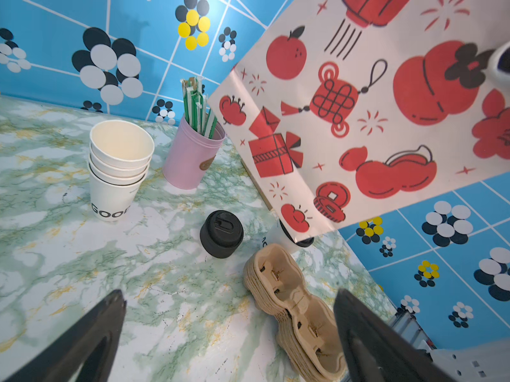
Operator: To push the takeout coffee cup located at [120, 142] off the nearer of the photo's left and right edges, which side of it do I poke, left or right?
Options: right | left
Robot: right
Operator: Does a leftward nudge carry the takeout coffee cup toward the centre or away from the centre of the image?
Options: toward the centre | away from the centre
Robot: away from the centre
